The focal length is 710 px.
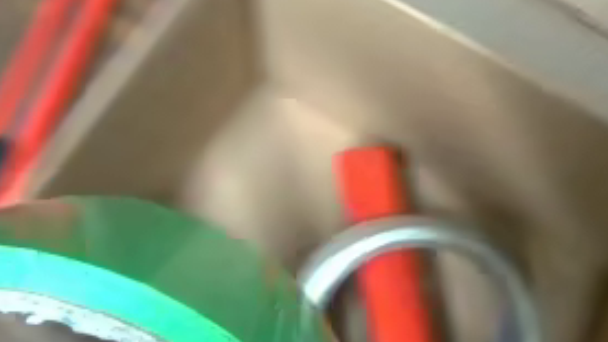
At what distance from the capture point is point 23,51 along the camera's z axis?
33.0 centimetres

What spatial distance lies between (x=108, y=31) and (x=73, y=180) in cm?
13.8

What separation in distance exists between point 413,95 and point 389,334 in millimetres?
88

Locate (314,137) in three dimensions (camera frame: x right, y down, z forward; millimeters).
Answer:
(6, -15, 317)

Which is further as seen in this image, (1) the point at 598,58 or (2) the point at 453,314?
(2) the point at 453,314

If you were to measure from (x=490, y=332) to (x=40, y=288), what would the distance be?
9.67 inches

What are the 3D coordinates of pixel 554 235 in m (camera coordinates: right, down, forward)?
(0.107, 0.028, 0.295)

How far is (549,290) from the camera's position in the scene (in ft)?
0.960

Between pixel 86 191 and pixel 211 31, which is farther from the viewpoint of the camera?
pixel 211 31

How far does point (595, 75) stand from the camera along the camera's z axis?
238 mm

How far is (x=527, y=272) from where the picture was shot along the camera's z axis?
0.295 m

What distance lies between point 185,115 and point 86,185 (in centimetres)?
5.6

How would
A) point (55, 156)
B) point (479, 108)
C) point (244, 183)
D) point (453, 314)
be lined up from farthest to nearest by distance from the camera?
point (244, 183) > point (453, 314) > point (479, 108) > point (55, 156)

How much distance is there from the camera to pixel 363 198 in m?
0.280

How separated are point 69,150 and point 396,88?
0.121 meters

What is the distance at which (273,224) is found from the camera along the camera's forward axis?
30.3 cm

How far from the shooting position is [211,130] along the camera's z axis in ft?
0.998

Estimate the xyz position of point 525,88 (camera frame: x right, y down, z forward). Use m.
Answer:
(0.071, -0.026, 0.223)

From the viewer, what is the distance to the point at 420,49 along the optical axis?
0.784 feet

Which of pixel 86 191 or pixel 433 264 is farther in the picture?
pixel 433 264

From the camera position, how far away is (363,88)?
28.2cm

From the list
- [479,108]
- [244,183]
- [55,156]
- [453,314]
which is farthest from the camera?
[244,183]

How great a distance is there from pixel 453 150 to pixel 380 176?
3.1 centimetres
